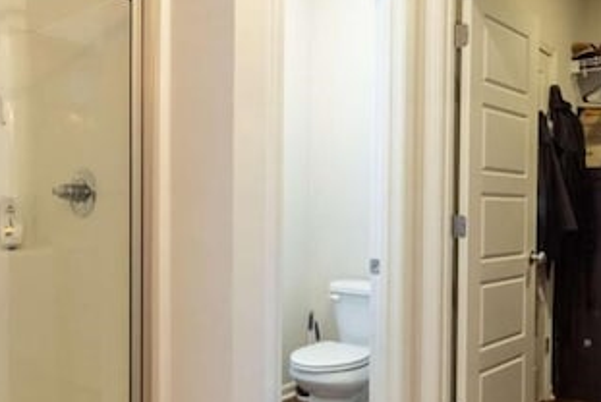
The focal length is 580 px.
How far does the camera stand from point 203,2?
157cm

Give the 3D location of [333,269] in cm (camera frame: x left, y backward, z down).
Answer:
(-17, -353, 41)

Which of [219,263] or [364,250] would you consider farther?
[364,250]

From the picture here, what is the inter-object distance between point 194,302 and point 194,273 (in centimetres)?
8

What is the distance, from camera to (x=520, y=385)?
108 inches

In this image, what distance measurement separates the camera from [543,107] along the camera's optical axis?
137 inches

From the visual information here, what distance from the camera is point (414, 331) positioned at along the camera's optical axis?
7.45 feet

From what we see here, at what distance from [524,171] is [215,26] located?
1.78 metres

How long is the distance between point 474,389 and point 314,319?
1.28 meters

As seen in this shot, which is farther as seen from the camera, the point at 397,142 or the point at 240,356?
the point at 397,142

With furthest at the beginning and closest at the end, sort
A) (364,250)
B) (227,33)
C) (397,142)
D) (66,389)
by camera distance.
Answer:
(364,250), (397,142), (66,389), (227,33)

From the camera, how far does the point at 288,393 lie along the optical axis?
11.2 ft

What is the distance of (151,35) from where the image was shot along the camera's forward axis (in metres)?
1.66

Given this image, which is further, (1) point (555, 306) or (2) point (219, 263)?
(1) point (555, 306)

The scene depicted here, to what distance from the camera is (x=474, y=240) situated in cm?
238

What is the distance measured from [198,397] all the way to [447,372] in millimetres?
1095

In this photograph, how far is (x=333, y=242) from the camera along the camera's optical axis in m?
3.53

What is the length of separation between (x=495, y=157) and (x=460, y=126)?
30 cm

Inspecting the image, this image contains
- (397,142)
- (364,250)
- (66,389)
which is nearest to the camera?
(66,389)

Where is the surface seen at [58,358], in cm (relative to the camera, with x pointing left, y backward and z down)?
(81, -185, 53)

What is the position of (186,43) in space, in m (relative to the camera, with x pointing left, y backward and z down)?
(0.33, -1.61, -0.44)

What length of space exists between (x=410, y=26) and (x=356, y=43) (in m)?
1.29

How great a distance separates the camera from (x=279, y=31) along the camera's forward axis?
164 centimetres
